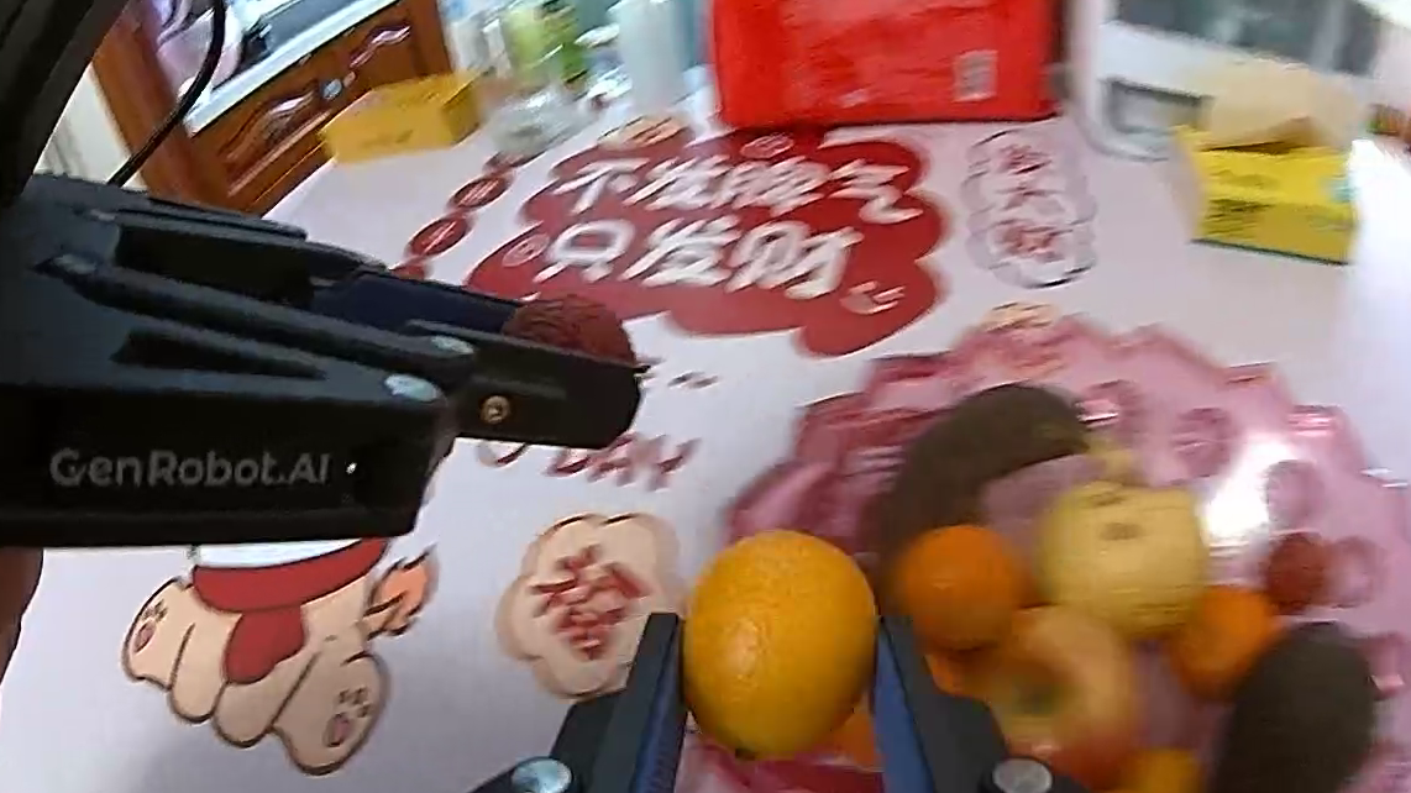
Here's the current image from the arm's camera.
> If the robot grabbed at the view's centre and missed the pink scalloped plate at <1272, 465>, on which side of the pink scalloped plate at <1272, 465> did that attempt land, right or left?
Left.
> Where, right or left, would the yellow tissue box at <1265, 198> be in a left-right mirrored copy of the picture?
Left.
